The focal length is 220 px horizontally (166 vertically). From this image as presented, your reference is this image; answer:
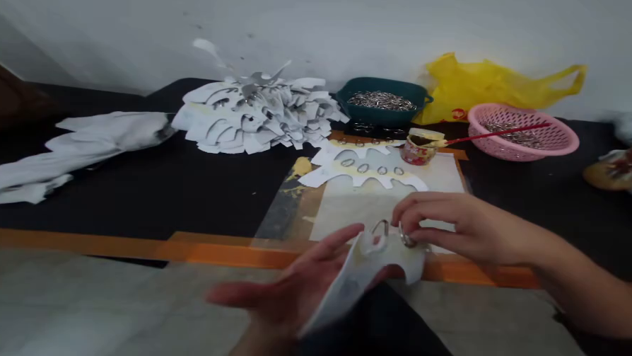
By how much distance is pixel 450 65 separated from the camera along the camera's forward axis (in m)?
0.43

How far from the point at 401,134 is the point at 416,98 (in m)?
0.16

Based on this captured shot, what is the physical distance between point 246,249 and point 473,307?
43.37 inches

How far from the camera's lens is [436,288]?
971 millimetres

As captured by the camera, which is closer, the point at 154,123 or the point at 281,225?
the point at 281,225

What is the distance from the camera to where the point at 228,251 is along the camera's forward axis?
1.150 ft

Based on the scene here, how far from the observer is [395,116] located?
0.48 metres

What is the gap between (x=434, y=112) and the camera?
492 millimetres

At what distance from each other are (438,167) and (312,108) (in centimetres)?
31.5

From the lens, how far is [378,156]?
0.45 m

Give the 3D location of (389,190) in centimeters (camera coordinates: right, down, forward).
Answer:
(13.4, 3.1, 39.1)

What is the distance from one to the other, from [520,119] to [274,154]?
1208 mm

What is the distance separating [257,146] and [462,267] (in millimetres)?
449

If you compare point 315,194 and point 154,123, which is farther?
point 154,123

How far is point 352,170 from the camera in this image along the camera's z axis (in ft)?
1.42

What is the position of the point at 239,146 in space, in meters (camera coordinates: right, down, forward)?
(-0.150, -0.086, 0.484)

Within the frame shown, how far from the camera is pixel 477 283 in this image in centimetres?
28.3

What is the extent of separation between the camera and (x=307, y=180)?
0.42 m

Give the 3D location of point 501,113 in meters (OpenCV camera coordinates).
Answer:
(0.489, -0.226, 0.473)

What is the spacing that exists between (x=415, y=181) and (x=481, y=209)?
0.806 feet
